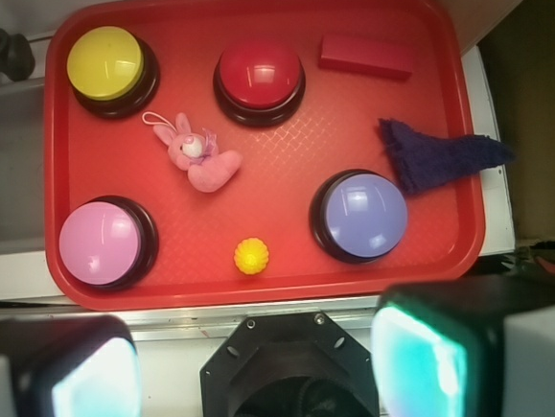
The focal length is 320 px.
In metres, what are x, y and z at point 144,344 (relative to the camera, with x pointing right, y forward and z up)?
(-0.134, 0.303, -0.138)

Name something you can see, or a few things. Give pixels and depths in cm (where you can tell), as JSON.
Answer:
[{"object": "red button", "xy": [257, 78]}, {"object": "small yellow bumpy toy", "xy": [252, 255]}, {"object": "small flat red block", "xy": [365, 57], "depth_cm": 32.7}, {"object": "pink button", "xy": [103, 243]}, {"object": "red tray", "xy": [428, 265]}, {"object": "yellow button", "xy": [107, 65], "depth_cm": 28.8}]

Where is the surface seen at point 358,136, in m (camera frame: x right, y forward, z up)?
(0.084, 0.332, 0.074)

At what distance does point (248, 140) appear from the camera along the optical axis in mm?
324

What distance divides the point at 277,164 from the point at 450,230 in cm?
19.0

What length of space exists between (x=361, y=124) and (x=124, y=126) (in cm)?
24.6

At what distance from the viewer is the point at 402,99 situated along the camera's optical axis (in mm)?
339

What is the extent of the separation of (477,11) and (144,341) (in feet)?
1.537

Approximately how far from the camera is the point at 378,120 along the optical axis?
1.099 feet

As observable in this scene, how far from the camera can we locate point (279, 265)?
0.312 meters

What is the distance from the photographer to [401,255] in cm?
32.1

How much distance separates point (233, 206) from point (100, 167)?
14.3cm

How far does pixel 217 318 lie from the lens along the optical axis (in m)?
0.309

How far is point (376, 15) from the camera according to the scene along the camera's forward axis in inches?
13.61

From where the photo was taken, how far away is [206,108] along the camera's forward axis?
32.5 centimetres
